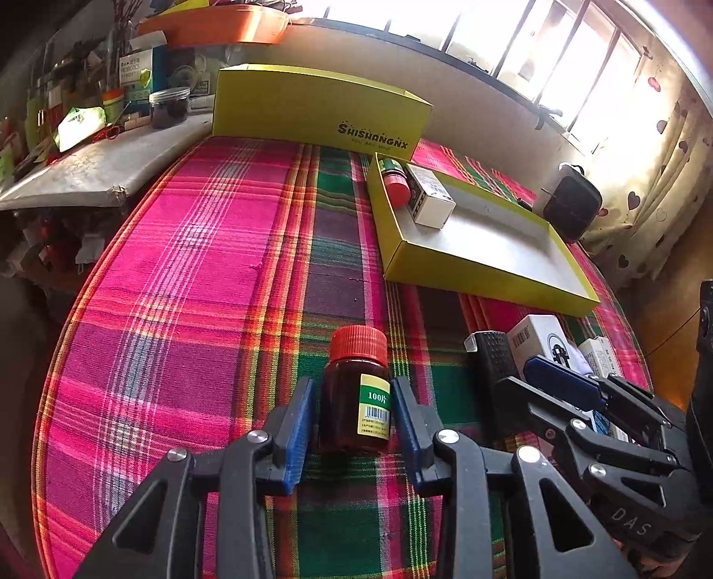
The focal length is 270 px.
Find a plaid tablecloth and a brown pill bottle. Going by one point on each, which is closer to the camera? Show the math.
Plaid tablecloth: at (199, 275), depth ≈ 14.7 cm
Brown pill bottle: at (354, 400), depth ≈ 9.9 cm
Depths: 9.9 < 14.7
Closer: brown pill bottle
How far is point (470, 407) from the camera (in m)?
0.15
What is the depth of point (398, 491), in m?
0.11
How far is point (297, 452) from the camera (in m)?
0.08
